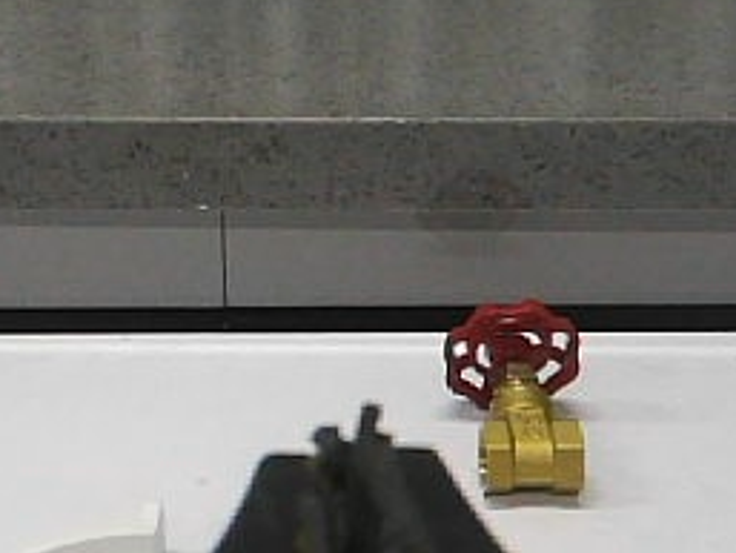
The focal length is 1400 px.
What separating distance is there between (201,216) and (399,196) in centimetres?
8.3

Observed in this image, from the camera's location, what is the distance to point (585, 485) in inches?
19.70

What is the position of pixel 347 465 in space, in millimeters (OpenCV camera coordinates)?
(-2, 17, 126)

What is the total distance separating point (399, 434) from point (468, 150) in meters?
0.12

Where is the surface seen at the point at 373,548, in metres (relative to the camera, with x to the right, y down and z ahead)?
(0.000, 0.021, 0.108)

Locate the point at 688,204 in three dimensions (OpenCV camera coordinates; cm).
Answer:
(13.4, -3.0, 58.9)

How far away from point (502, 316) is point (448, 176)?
8.2 centimetres

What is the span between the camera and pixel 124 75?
61.8 centimetres

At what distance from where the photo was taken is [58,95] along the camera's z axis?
1.937 ft

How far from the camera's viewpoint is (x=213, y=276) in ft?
1.98

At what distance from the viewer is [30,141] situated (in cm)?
56.6

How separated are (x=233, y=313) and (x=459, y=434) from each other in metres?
0.13

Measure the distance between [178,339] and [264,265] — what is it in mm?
49

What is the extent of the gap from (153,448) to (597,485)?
0.16 m

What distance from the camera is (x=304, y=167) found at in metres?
0.57

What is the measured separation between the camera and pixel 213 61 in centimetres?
63.9

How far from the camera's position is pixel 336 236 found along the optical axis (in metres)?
0.59

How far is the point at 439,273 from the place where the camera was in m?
0.60
